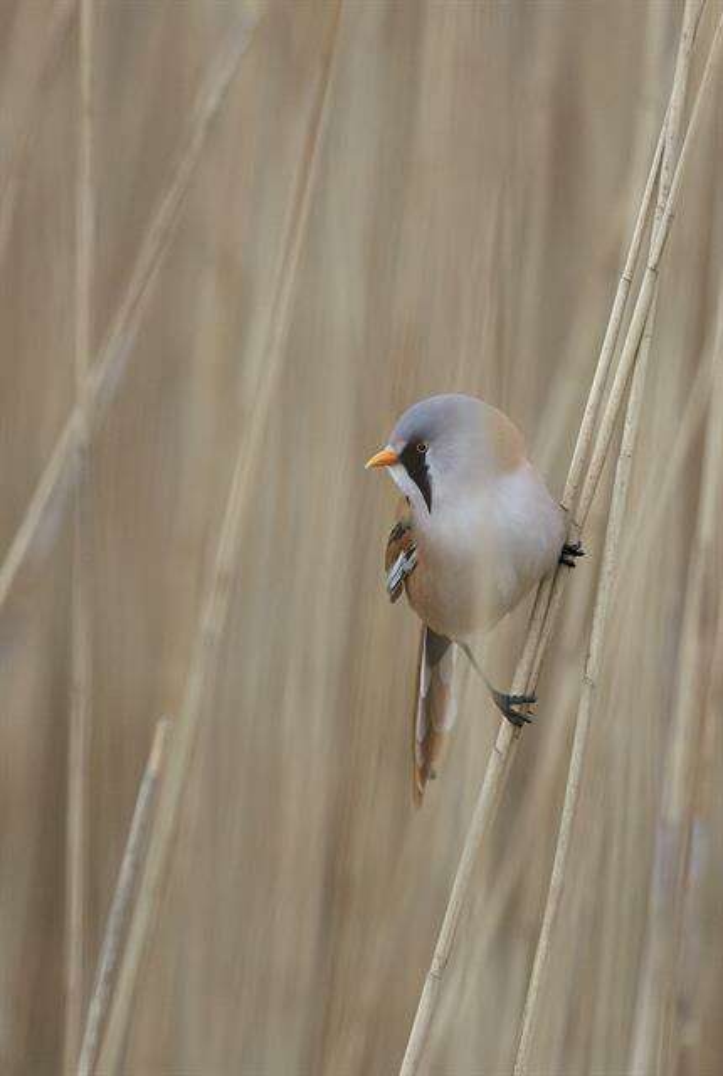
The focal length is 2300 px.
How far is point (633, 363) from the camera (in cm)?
61.2
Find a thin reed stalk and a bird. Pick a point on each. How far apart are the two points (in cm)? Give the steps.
Thin reed stalk: pixel (607, 572), depth ~ 62.1 cm
Bird: pixel (464, 548), depth ~ 68.9 cm
Gap in the image plane ~ 3.6 cm
Depth gap = 68.9 - 62.1 = 6.8 cm
Total distance = sqrt(gap in the image plane**2 + depth gap**2) = sqrt(3.6**2 + 6.8**2) = 7.7 cm
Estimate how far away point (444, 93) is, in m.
0.753
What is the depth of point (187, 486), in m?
0.881
